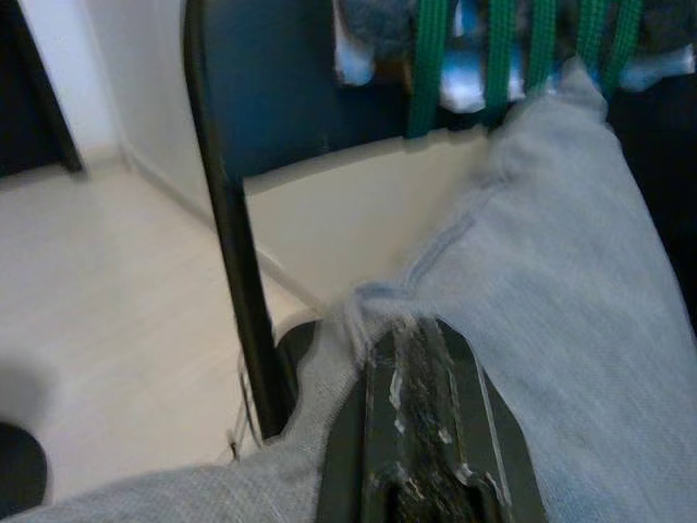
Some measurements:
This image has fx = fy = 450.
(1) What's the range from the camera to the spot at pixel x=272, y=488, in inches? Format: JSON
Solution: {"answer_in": 3.1}
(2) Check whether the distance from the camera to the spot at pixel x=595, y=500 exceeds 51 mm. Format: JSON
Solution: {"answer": true}
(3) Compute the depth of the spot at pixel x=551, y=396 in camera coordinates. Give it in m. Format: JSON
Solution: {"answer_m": 0.099}
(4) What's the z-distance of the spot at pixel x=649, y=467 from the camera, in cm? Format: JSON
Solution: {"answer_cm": 10.1}
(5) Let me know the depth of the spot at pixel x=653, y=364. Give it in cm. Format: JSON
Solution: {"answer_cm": 12.2}
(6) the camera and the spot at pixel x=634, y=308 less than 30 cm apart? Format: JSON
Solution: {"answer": true}
